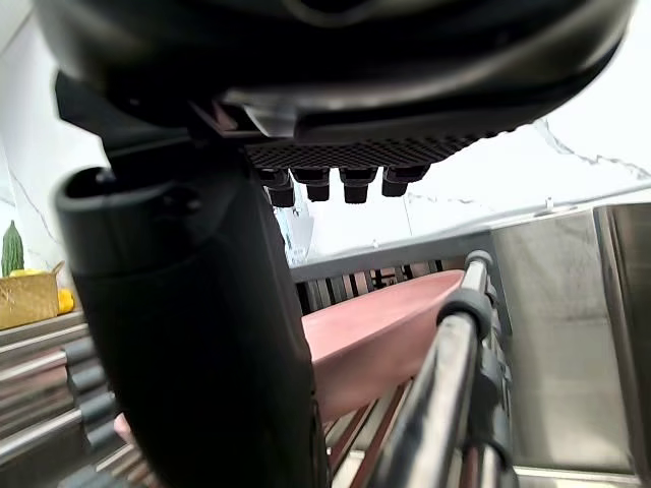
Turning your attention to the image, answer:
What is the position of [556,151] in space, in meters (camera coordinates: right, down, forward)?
(0.240, -0.103, 0.328)

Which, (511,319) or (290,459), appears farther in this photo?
(511,319)

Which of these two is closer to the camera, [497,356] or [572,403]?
[497,356]

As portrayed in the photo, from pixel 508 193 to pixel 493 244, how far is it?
174 mm

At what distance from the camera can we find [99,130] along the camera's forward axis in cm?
4.9

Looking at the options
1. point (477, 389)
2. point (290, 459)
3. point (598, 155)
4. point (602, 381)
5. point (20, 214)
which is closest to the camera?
point (290, 459)

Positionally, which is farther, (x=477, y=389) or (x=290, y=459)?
(x=477, y=389)

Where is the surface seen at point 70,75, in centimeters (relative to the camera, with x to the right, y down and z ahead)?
(-3.9, -2.6, 4.6)

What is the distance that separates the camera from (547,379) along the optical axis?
196 millimetres

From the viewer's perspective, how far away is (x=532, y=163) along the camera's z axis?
338 mm

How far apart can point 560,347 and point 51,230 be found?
1.231 m

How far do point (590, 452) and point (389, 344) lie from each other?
0.185m

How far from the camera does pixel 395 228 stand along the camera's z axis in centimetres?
40.8

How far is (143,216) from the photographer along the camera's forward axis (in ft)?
0.146

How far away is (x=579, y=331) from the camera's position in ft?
0.614

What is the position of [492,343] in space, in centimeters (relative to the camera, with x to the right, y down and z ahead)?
(4.9, 2.8, 9.3)

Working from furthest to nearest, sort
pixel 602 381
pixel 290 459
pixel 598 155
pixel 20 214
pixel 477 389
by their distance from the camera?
1. pixel 20 214
2. pixel 598 155
3. pixel 602 381
4. pixel 477 389
5. pixel 290 459

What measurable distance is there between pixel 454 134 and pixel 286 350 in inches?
2.19

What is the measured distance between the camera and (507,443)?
78 millimetres

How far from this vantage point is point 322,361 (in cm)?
10.1

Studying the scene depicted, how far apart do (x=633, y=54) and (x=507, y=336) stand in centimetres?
32.0

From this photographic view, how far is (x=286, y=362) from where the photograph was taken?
0.203 feet

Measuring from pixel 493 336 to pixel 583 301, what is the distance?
13.6 centimetres
